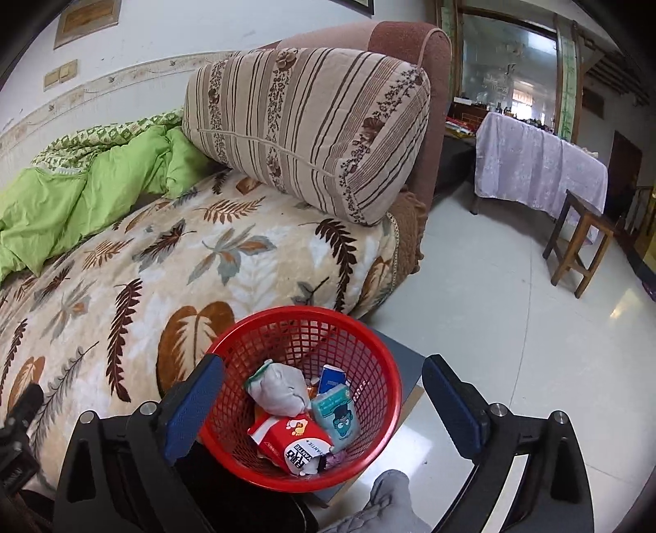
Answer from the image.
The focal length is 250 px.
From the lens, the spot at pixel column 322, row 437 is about 9.2 inches away.
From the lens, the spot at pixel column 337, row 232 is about 17.9 inches away.
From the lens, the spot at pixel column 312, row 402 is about 10.3 inches away.
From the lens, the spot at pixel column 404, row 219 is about 21.2 inches away.
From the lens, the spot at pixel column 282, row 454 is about 8.7 inches away.
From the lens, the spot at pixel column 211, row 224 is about 19.6 inches away.
